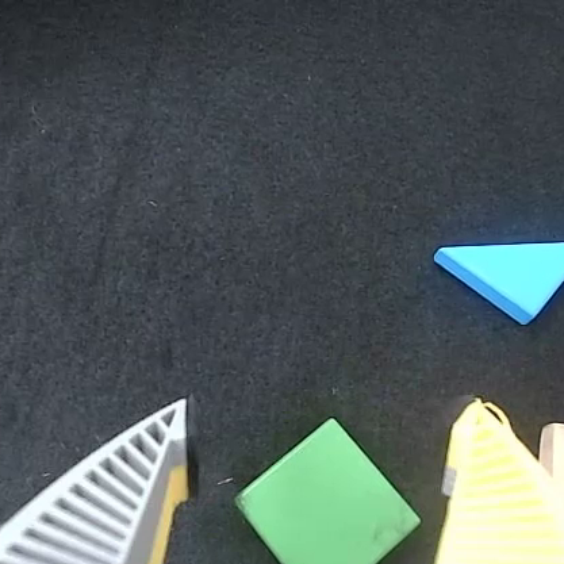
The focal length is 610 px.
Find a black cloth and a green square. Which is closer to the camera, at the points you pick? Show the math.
Black cloth: pixel (10, 204), depth ≈ 20.7 cm
Green square: pixel (329, 511), depth ≈ 16.1 cm
Compare the depths: 16.1 < 20.7
Closer to the camera: green square
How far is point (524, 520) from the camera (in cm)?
9.0
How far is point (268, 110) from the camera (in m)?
0.22
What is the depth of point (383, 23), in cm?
23.3
